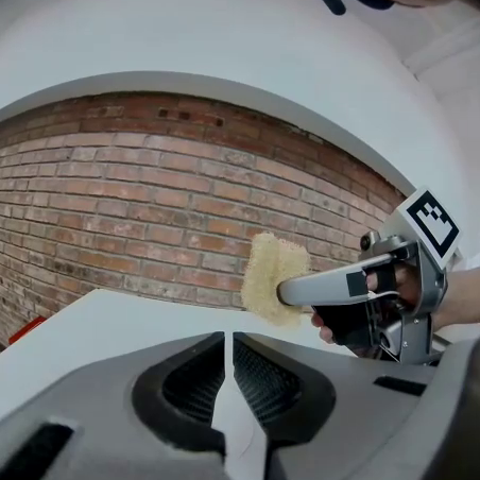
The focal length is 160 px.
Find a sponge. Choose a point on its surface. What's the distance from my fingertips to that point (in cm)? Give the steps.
Where the fingertips would meet: at (240, 328), depth ≈ 11.0 cm
Sponge: at (277, 260), depth ≈ 15.7 cm
Ahead = object depth − fingertip depth = 15.7 − 11.0 = 4.7 cm
Right of the fingertips ≈ 4.0 cm
Down from the fingertips ≈ -4.7 cm
Total distance = √(ahead² + right² + down²) = √(4.7² + 4.0² + (-4.7)²) = 7.8 cm
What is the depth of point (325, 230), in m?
0.56
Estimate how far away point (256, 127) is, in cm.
46.8
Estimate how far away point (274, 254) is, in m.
0.16
